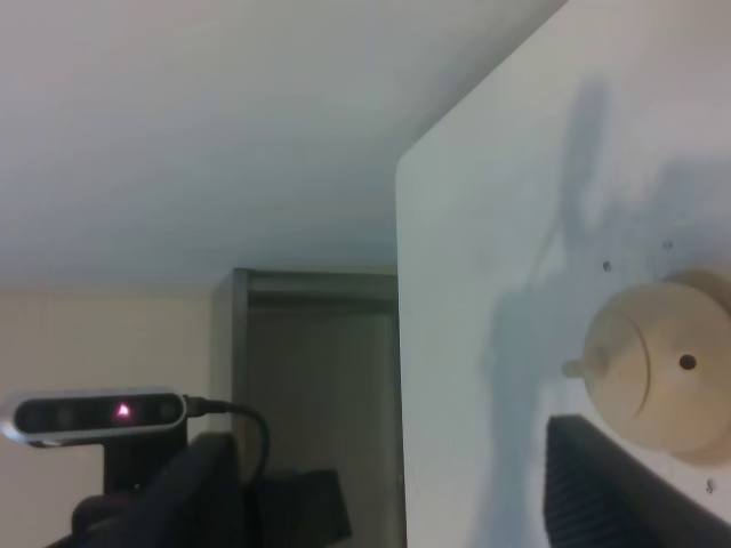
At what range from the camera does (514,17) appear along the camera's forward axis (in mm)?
586

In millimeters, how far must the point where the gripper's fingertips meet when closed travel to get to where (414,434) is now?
700

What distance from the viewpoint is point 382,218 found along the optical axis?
1207 millimetres

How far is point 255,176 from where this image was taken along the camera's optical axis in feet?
3.14

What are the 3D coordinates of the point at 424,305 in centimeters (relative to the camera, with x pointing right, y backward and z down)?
(7.0, -78.2, 3.0)

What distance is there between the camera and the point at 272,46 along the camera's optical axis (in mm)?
617

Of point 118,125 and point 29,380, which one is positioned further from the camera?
point 29,380

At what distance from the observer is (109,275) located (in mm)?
1616

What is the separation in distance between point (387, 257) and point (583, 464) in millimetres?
1432

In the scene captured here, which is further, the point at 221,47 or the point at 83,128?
the point at 83,128

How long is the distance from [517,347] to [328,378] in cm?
146.1

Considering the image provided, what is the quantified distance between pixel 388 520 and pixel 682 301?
72.93 inches

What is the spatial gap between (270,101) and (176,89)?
3.75 inches

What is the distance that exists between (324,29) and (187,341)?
1.46 metres

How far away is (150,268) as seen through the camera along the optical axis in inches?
61.63

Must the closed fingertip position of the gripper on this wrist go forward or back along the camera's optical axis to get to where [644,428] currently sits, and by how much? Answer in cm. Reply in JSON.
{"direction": "forward", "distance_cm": 21.6}

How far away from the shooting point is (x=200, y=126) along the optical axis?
0.78 meters

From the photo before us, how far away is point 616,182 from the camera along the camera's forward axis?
46.2 centimetres

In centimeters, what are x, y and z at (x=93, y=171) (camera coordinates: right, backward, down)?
(-35.3, -90.8, -14.1)

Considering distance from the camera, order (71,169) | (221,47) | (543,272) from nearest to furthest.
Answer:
(543,272)
(221,47)
(71,169)

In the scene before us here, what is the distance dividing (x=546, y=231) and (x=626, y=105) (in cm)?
11.7

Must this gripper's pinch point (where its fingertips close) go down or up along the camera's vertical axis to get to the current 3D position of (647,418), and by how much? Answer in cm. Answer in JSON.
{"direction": "down", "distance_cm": 3.6}

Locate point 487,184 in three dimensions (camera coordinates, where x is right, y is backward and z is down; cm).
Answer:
(11.5, -64.1, -8.8)

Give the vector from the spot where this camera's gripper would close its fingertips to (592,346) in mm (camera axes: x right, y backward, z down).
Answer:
(117, -249, 5)

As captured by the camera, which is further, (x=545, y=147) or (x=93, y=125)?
(x=93, y=125)

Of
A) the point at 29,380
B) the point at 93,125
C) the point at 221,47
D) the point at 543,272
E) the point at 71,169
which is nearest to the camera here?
the point at 543,272

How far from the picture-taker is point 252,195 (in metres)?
1.05
